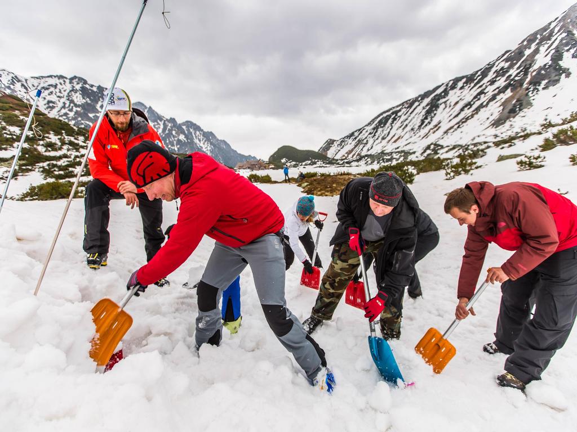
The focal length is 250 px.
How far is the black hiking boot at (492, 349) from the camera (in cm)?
275.2
